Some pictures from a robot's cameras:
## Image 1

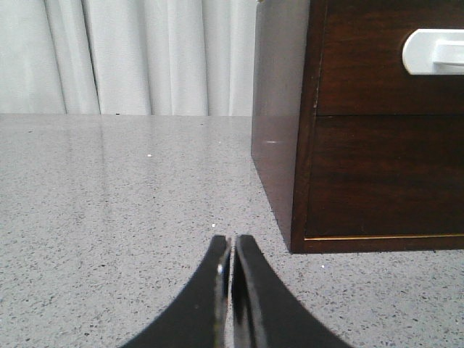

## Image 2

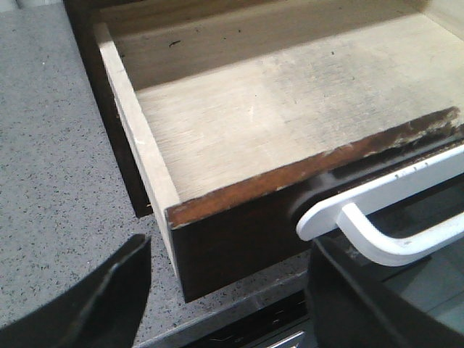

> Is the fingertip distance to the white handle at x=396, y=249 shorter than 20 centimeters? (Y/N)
Y.
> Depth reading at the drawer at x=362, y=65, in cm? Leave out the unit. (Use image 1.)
24.9
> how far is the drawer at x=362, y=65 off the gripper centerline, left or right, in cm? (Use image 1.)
9.3 right
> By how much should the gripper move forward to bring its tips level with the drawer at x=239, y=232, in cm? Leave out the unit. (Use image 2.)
3.0
